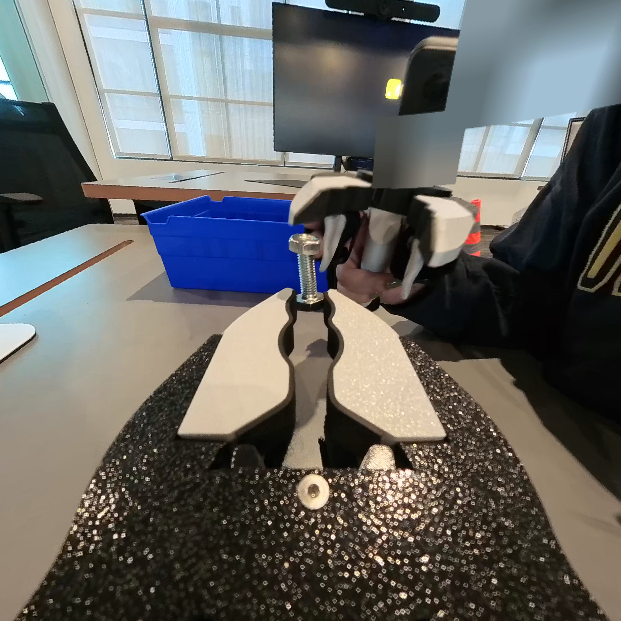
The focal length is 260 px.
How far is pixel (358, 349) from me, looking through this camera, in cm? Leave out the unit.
9.0
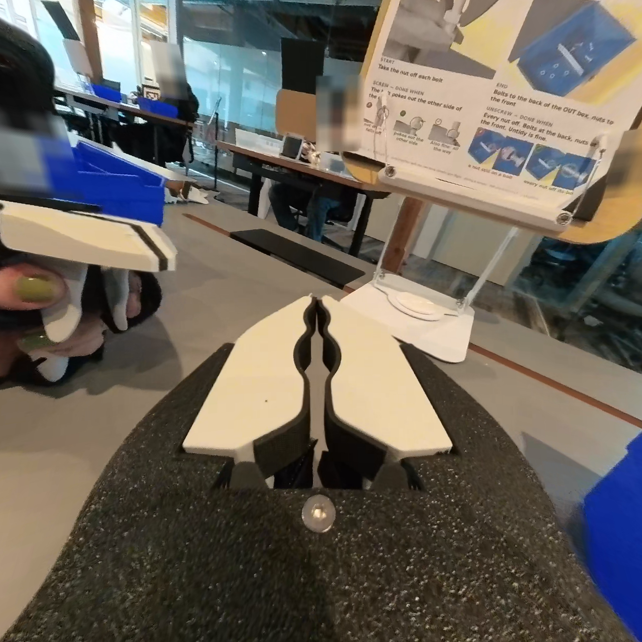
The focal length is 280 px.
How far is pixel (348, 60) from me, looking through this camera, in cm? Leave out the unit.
372.1
